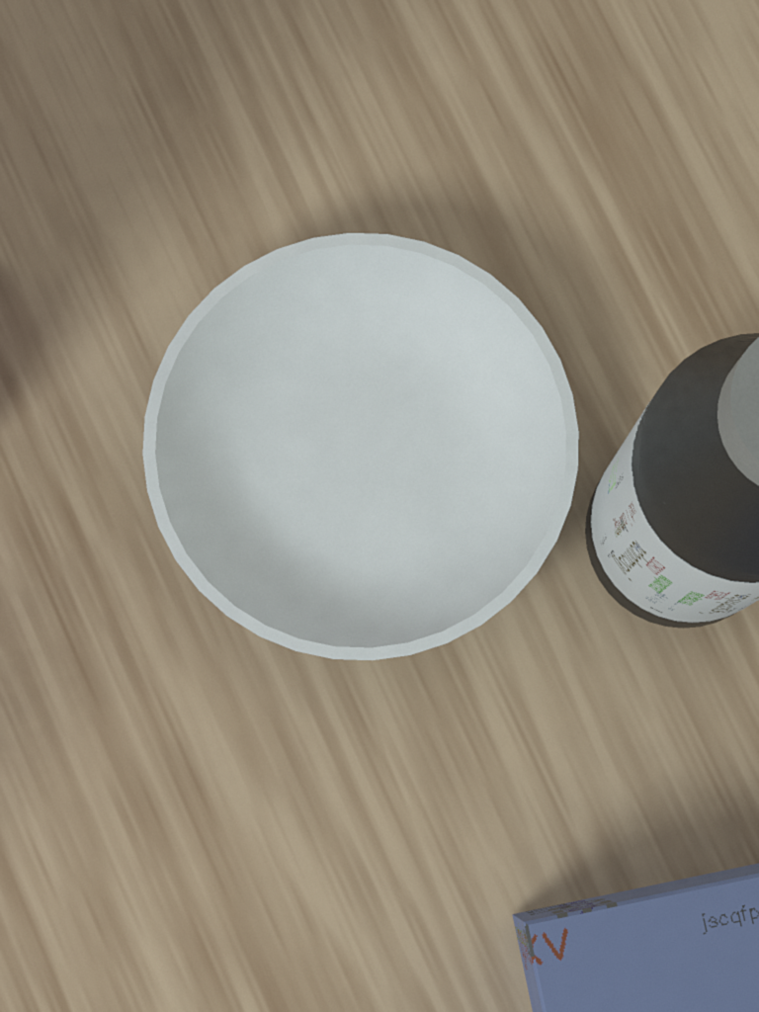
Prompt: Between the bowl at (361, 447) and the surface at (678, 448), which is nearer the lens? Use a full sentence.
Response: The surface at (678, 448) and the bowl at (361, 447) differ in depth, and the closer of them is the surface at (678, 448).

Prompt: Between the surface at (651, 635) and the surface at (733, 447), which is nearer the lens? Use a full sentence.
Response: The surface at (733, 447) and the surface at (651, 635) differ in depth, and the closer of them is the surface at (733, 447).

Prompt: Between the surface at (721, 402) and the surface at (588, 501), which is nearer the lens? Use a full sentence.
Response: The surface at (588, 501) and the surface at (721, 402) differ in depth, and the closer of them is the surface at (721, 402).

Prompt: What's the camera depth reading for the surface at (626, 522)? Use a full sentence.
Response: From where the picture was taken, the surface at (626, 522) is about 0.411 m away.

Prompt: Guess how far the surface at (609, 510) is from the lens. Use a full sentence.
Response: Judging by eye, the surface at (609, 510) is 0.430 m from the camera.

